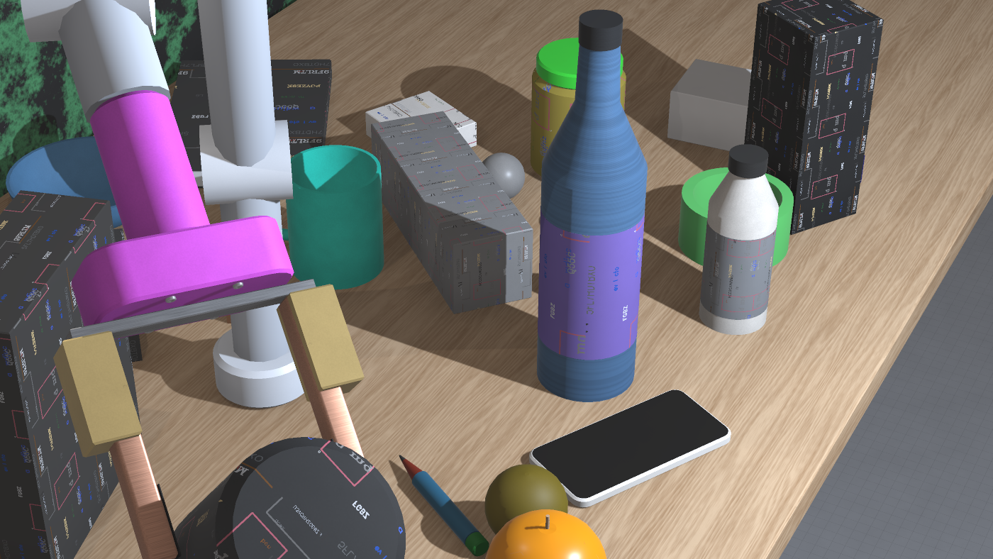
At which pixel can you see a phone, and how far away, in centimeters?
(630,447), 126.7 centimeters

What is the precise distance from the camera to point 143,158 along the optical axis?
83.6cm

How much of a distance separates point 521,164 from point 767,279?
32.6 cm

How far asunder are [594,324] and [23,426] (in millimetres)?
423

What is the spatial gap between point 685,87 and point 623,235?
16.97 inches

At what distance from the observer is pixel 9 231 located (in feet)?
3.712

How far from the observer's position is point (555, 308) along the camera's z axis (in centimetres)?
128.9

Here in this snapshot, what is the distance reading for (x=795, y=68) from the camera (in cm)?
145.0

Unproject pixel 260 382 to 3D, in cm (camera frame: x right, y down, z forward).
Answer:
(-17.6, 7.6, 129.7)

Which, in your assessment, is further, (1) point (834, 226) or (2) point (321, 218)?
(1) point (834, 226)

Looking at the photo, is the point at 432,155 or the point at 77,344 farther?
the point at 432,155

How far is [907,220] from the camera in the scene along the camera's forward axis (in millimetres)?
1544

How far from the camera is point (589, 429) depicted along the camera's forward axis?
1.284 metres

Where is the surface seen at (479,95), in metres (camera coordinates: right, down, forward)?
(-0.017, -0.183, 1.735)

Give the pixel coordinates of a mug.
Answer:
[335, 220]

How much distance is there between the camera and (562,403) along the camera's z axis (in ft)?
4.339

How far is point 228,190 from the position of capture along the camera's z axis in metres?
1.213

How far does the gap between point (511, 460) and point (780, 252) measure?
1.153ft
